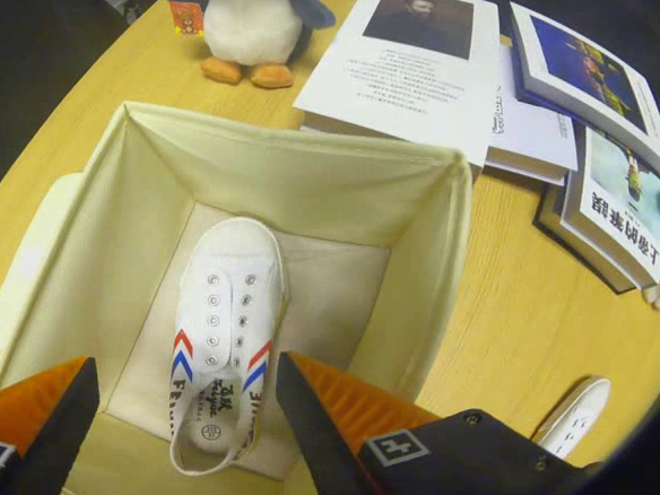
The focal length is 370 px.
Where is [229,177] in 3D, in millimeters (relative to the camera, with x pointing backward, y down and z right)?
(-244, -55, -67)

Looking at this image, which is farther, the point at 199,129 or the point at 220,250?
the point at 220,250

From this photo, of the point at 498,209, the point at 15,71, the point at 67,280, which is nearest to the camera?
the point at 67,280

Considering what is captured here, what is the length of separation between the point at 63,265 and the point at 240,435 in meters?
0.20

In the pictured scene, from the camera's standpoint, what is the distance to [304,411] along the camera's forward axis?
121mm

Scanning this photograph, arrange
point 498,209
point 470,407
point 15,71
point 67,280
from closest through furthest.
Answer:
point 67,280 < point 470,407 < point 498,209 < point 15,71

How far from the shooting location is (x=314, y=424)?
110 mm

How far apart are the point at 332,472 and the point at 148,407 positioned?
0.28 meters

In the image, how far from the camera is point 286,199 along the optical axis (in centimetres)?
25.8

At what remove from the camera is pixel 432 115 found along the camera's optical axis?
284 millimetres

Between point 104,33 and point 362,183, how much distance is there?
100.0 centimetres

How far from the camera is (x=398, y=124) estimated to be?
0.28m

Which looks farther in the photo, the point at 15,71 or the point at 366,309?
the point at 15,71

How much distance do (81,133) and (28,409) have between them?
44.5 centimetres

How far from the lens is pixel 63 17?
22.25 inches

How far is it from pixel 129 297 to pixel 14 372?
0.13m

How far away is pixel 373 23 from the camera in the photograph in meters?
0.34

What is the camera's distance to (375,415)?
4.23 inches

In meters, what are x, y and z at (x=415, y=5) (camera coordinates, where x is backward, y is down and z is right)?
(-0.345, -0.309, 0.136)

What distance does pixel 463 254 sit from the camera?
16.0cm

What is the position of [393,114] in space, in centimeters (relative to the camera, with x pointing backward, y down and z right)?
(-28.7, -12.0, 6.0)

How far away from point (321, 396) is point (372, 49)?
0.34 meters
